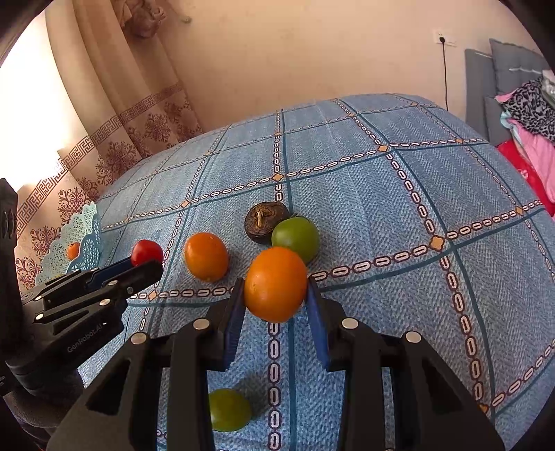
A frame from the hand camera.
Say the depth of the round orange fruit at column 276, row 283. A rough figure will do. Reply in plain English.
The round orange fruit at column 276, row 283 sits about 106 millimeters away.
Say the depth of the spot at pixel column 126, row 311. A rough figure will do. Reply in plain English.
The spot at pixel column 126, row 311 sits about 174 millimeters away.
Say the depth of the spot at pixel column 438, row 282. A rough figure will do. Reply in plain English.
The spot at pixel column 438, row 282 sits about 110 millimeters away.
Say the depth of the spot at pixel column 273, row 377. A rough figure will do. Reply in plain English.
The spot at pixel column 273, row 377 sits about 110 millimeters away.
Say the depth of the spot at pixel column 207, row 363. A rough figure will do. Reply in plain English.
The spot at pixel column 207, row 363 sits about 66 millimeters away.
